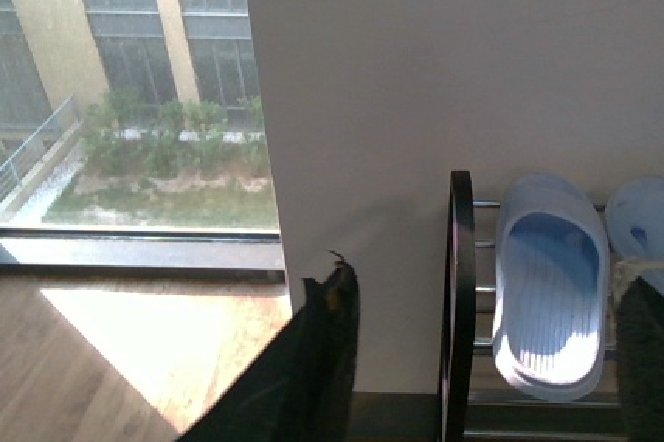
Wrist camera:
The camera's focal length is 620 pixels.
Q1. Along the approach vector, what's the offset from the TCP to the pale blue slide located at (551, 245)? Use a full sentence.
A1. The along-axis distance from the fingertips to the pale blue slide located at (551, 245) works out to 13.6 inches.

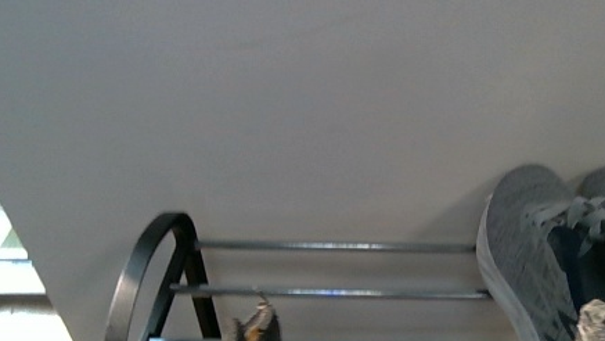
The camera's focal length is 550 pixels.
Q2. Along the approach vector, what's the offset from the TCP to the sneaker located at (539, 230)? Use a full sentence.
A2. The along-axis distance from the fingertips to the sneaker located at (539, 230) works out to 10.4 inches.

